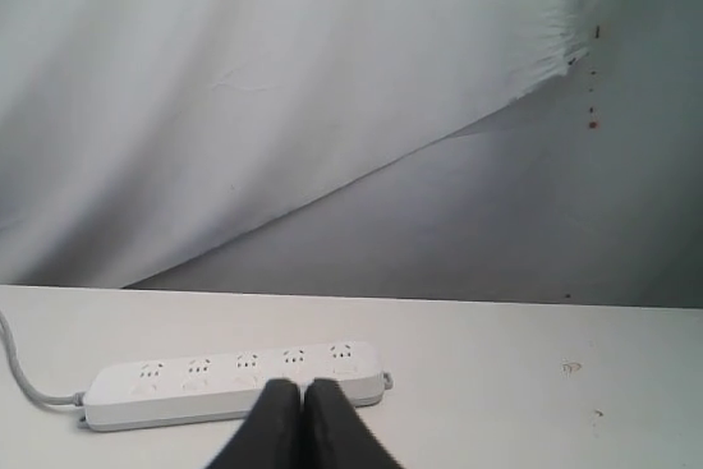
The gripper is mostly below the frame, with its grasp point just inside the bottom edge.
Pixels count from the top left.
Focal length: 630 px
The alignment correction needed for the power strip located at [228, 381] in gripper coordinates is 5.2 cm left and 18.8 cm down.
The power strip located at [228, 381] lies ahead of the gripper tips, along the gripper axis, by 36.2 cm.
